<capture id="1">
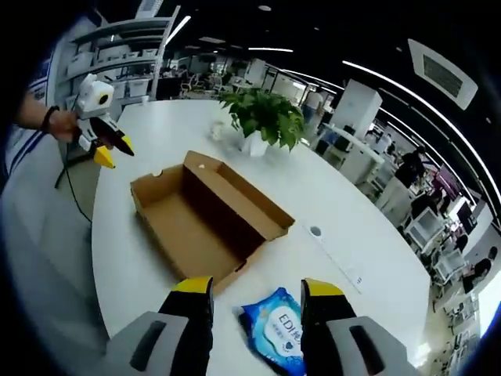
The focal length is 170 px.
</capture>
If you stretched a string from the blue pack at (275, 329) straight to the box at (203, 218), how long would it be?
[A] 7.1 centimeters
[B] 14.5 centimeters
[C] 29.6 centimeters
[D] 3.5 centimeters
[C] 29.6 centimeters

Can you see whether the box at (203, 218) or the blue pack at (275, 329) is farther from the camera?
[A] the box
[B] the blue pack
[A] the box

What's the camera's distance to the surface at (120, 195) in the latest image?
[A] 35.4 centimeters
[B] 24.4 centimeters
[A] 35.4 centimeters

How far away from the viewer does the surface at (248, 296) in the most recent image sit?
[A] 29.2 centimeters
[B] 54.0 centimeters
[A] 29.2 centimeters

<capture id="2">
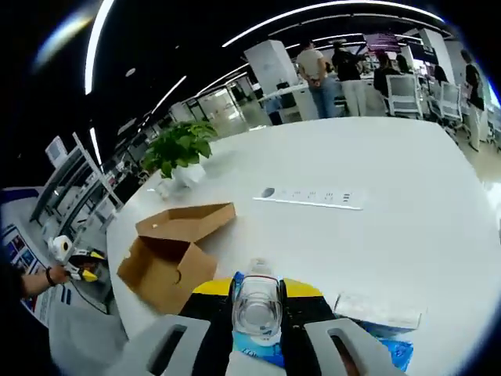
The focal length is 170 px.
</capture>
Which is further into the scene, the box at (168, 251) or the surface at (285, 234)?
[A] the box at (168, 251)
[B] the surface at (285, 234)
[A] the box at (168, 251)

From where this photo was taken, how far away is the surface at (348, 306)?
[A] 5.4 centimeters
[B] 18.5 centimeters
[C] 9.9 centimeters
[B] 18.5 centimeters

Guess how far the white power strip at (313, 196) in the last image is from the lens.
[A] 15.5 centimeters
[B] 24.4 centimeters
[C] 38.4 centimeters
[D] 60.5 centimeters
[C] 38.4 centimeters

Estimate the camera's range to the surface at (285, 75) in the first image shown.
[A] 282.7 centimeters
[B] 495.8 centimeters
[B] 495.8 centimeters

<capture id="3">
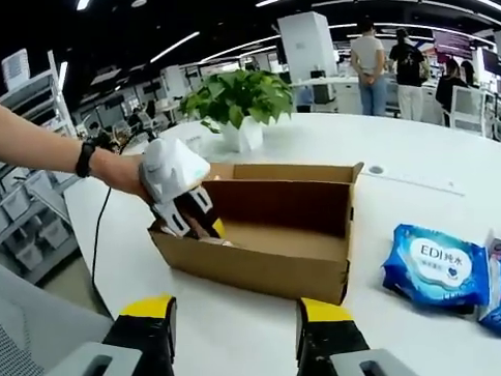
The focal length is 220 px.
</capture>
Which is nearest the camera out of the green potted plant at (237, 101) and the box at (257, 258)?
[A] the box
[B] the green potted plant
[A] the box

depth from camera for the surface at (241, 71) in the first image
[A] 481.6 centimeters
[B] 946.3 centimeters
[A] 481.6 centimeters

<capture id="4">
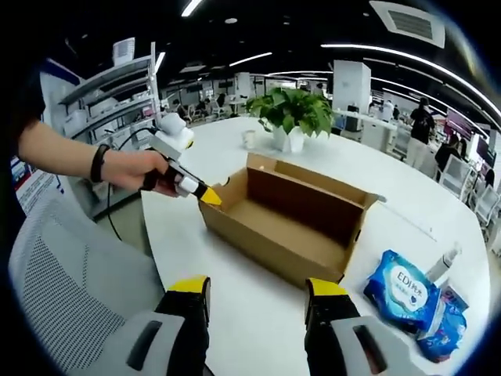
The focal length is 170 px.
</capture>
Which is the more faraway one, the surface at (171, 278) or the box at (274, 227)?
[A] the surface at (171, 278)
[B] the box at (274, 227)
[B] the box at (274, 227)

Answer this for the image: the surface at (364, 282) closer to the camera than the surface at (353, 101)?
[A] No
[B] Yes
[B] Yes

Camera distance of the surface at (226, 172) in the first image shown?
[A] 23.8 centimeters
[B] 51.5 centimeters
[B] 51.5 centimeters

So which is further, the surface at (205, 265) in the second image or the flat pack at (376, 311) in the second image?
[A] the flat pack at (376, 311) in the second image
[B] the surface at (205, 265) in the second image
[B] the surface at (205, 265) in the second image

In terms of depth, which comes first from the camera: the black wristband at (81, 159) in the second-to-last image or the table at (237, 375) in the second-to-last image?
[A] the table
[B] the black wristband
[A] the table

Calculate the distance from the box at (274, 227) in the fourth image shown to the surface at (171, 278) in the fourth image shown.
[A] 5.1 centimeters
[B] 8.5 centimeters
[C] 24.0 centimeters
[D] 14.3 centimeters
[C] 24.0 centimeters

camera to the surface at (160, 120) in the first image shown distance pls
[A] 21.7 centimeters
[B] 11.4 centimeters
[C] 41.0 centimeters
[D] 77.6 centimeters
[D] 77.6 centimeters

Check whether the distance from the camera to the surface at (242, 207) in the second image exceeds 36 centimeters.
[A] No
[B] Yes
[B] Yes

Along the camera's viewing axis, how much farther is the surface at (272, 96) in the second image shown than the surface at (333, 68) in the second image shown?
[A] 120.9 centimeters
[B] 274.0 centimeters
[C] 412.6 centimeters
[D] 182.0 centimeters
[A] 120.9 centimeters

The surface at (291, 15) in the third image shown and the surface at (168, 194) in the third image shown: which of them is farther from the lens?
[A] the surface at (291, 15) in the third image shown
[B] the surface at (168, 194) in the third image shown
[A] the surface at (291, 15) in the third image shown

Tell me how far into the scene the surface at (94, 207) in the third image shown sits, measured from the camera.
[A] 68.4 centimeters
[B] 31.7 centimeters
[A] 68.4 centimeters

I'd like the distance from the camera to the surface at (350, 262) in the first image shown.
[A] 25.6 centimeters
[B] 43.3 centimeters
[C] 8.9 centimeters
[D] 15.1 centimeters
[B] 43.3 centimeters

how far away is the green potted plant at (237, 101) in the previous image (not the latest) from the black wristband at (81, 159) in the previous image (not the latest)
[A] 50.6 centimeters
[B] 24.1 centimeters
[A] 50.6 centimeters

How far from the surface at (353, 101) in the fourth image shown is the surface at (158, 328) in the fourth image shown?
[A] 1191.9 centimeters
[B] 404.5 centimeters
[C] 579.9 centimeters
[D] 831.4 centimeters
[C] 579.9 centimeters

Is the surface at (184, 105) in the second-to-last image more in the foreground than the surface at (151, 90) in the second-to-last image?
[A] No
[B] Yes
[B] Yes

